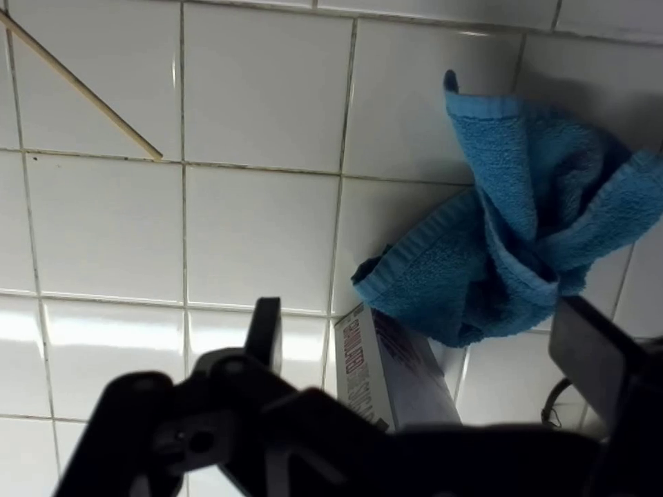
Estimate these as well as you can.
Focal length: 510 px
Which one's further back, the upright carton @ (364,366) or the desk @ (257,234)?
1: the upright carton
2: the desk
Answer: 2
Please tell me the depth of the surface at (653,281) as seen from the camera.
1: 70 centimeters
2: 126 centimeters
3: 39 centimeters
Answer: 3
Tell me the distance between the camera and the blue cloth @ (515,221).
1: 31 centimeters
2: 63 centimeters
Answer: 1
